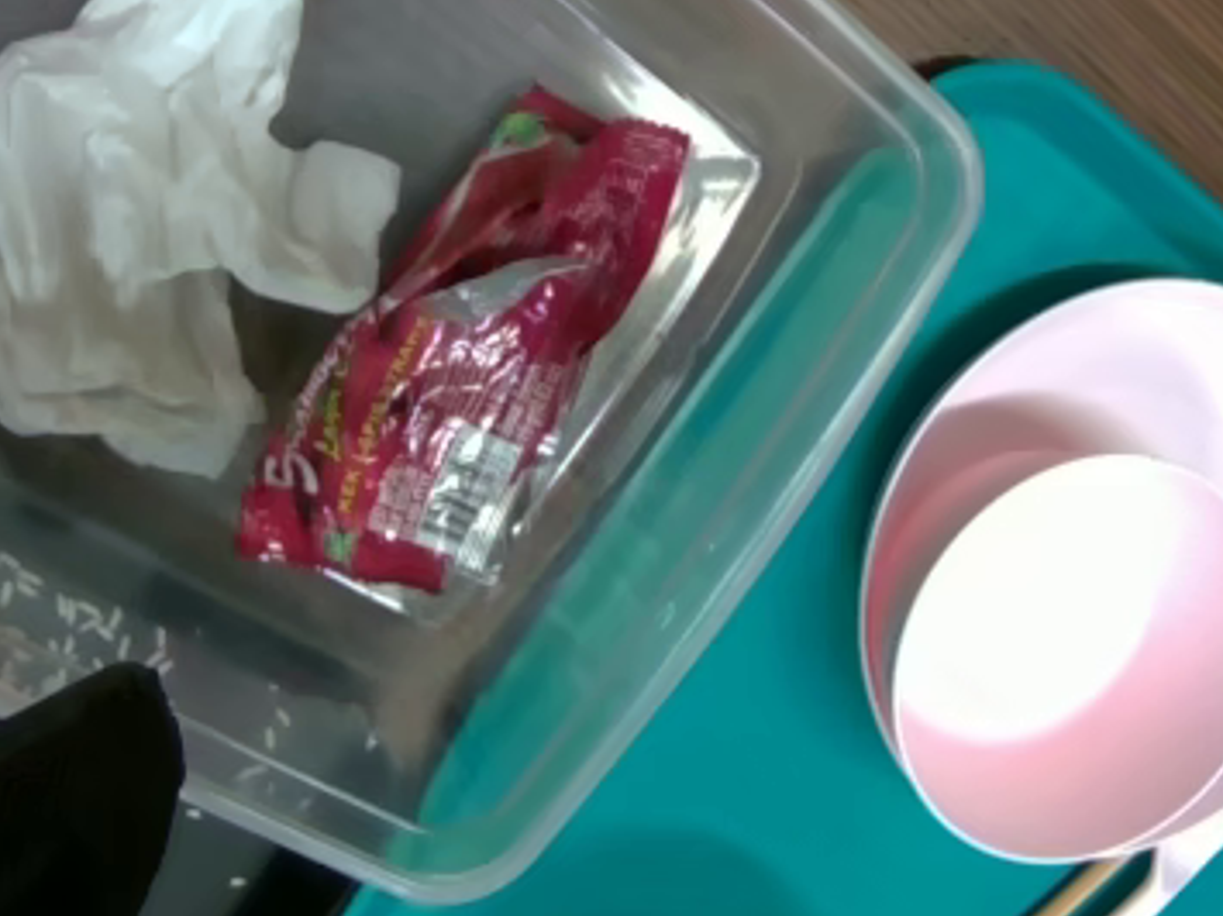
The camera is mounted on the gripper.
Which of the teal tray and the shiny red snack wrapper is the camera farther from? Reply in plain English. That would be the teal tray.
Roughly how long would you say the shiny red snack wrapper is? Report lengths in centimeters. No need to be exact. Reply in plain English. It comes to about 13 centimetres.
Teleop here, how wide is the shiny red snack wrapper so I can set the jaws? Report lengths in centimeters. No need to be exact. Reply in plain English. 5 centimetres, roughly.
